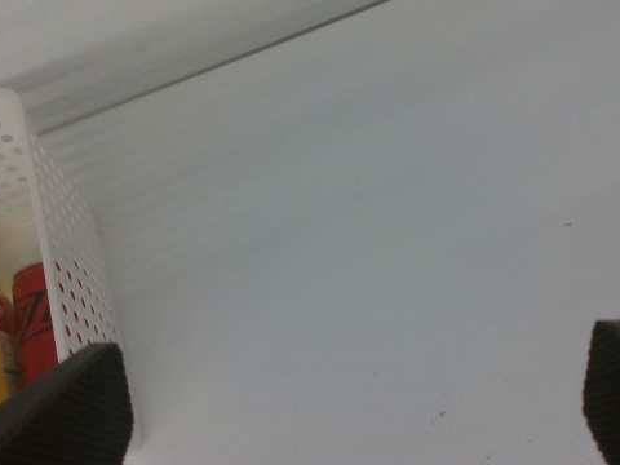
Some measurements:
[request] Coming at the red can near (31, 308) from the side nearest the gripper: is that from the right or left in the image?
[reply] right
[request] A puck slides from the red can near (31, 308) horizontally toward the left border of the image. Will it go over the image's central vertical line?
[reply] no
